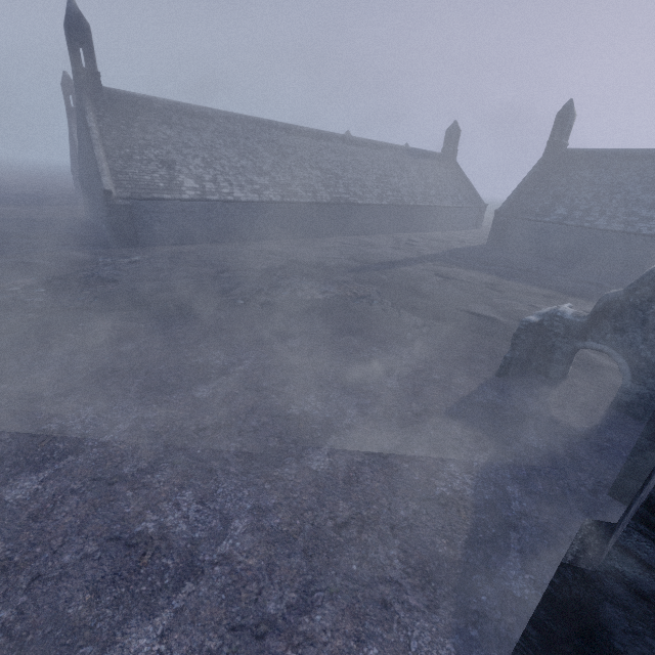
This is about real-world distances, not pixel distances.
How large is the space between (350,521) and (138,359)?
6.87 metres

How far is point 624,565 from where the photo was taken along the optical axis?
2.15 m

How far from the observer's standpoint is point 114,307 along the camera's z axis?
11711 millimetres

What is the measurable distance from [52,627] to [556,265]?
31.2 metres

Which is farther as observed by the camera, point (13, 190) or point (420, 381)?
point (13, 190)

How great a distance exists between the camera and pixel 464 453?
6535mm

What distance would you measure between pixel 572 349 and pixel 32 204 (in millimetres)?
46881

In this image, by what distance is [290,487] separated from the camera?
18.1ft

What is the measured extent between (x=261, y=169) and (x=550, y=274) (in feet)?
73.9

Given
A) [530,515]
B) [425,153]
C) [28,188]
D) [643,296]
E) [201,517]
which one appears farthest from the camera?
[28,188]

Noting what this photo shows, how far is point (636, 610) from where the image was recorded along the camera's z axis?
216 centimetres

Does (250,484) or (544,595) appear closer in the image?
(544,595)

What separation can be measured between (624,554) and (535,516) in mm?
3921

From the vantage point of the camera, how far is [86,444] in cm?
602

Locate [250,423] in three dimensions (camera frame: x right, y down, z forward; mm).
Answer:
(-1618, 2004, 6859)

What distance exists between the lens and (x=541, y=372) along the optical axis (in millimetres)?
9594

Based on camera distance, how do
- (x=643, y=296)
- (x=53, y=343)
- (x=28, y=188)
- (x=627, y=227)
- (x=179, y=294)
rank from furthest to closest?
(x=28, y=188)
(x=627, y=227)
(x=179, y=294)
(x=53, y=343)
(x=643, y=296)

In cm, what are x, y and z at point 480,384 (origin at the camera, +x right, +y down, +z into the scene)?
(418, 155, 894)

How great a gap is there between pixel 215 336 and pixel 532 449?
8.83m

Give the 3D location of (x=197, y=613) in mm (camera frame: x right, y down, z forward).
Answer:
(-1540, 3376, 3865)

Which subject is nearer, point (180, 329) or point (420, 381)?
point (420, 381)

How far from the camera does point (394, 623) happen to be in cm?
392

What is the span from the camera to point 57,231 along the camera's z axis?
890 inches
